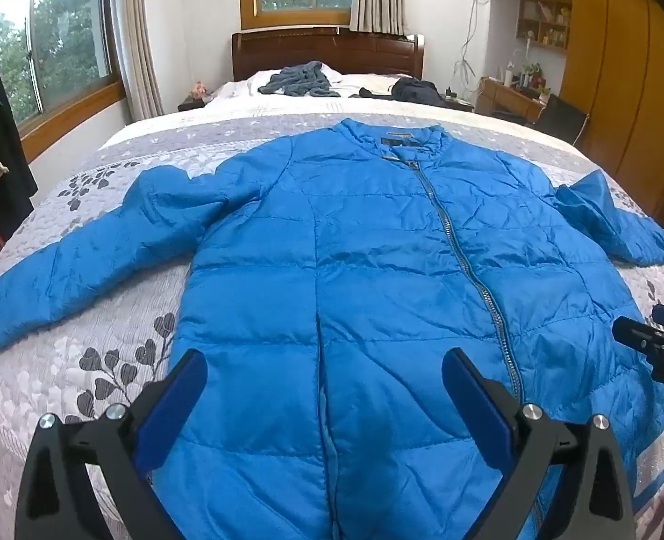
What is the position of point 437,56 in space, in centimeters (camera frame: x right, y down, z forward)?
(109.3, -219.0, 221.2)

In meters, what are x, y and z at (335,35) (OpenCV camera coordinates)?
(0.048, -2.193, 2.045)

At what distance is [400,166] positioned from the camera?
362 millimetres

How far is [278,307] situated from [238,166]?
9.00 inches

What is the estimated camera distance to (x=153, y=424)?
0.207 ft

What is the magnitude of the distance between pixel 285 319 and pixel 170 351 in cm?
9.2

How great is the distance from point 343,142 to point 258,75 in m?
2.33

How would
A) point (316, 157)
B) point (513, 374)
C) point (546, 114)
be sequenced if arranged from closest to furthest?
1. point (513, 374)
2. point (316, 157)
3. point (546, 114)

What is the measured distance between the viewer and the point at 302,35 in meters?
2.04

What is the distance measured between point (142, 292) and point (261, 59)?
285.9cm

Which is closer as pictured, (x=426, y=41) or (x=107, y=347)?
(x=107, y=347)

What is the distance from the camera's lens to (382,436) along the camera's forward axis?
133 mm

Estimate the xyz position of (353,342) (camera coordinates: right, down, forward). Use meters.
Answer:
(0.013, 0.045, 0.173)

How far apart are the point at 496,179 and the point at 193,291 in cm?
40.1

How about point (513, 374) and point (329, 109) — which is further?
point (329, 109)

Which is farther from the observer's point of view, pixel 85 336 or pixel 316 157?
pixel 316 157

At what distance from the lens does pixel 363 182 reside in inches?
12.96

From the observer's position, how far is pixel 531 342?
0.17 metres

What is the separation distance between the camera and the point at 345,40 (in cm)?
207.6

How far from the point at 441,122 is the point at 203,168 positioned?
1.775 ft

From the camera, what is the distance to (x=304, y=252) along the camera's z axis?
0.24 metres

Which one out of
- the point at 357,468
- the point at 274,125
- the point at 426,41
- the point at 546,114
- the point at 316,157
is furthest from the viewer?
the point at 426,41

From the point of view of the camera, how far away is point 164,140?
51.6 cm
